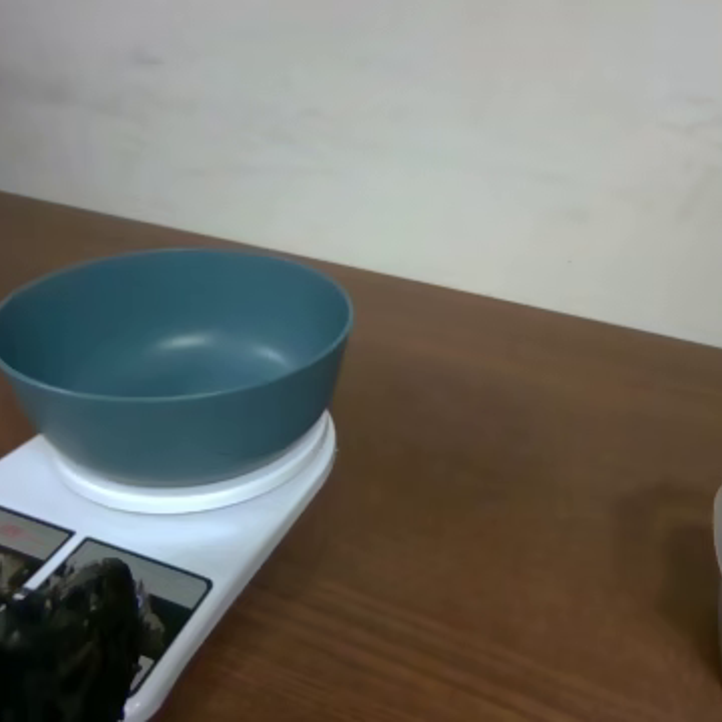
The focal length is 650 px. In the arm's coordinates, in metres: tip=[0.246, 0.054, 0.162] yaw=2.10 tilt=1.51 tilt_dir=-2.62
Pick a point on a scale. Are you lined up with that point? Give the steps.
Scale: pixel (35, 518)
Spot straight below the gripper: below the picture
Gap right in the picture: about -0.184 m
Gap up in the picture: about 0.164 m
Picture right, in the arm's axes = (cos(yaw), sin(yaw)) = (cos(2.10), sin(2.10)) = (-0.505, 0.863)
Picture up, in the arm's axes = (-sin(yaw), cos(yaw)) = (-0.863, -0.505)
Move = gap right * picture right + gap up * picture up = -0.184 * (-0.505, 0.863) + 0.164 * (-0.863, -0.505) = (-0.049, -0.242) m
New position = tip + move = (0.246, 0.054) + (-0.049, -0.242) = (0.197, -0.188) m
Length of the move = sqrt((-0.049)^2 + (-0.242)^2) = 0.247 m
Lined up (within 0.02 m)? 0.247 >= 0.02, so no
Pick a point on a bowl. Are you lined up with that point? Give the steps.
Bowl: pixel (165, 349)
Spot straight below the gripper: below the picture
Gap right in the picture: about -0.166 m
Gap up in the picture: about 0.282 m
Picture right, in the arm's axes = (cos(yaw), sin(yaw)) = (cos(2.10), sin(2.10)) = (-0.505, 0.863)
Picture up, in the arm's axes = (-sin(yaw), cos(yaw)) = (-0.863, -0.505)
Move = gap right * picture right + gap up * picture up = -0.166 * (-0.505, 0.863) + 0.282 * (-0.863, -0.505) = (-0.160, -0.286) m
New position = tip + move = (0.246, 0.054) + (-0.160, -0.286) = (0.086, -0.232) m
Length of the move = sqrt((-0.160)^2 + (-0.286)^2) = 0.328 m
Lined up (within 0.02 m)? 0.328 >= 0.02, so no
